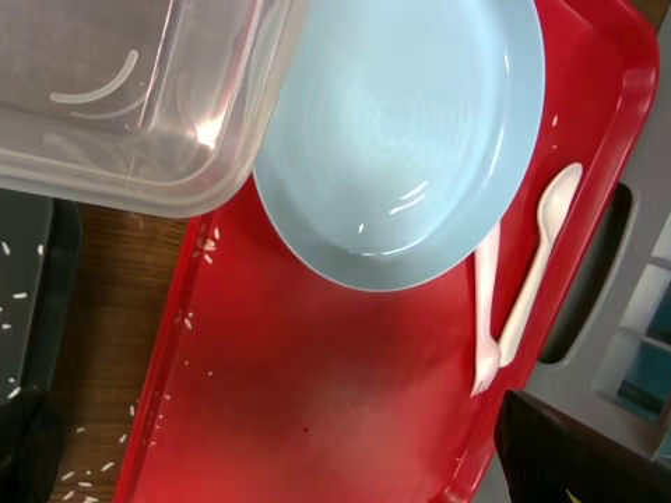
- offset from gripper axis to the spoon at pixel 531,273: right by 182mm, then down by 85mm
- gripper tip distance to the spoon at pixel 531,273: 296mm
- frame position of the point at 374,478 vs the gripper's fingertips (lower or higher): lower
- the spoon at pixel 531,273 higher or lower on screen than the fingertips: higher
